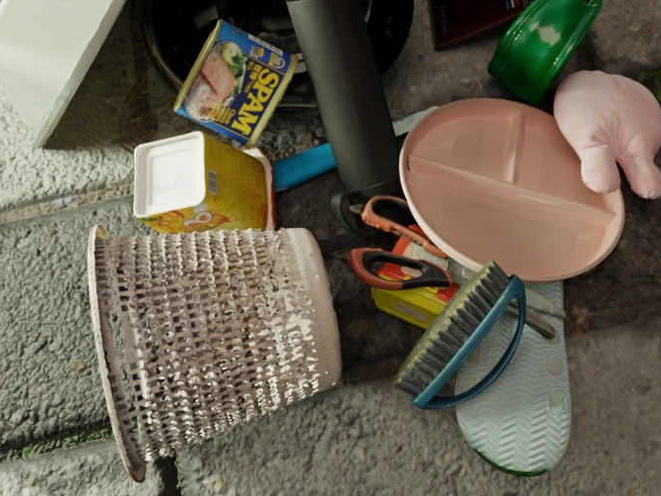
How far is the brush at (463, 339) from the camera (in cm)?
78.2
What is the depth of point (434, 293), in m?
0.827
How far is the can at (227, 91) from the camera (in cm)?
87.2
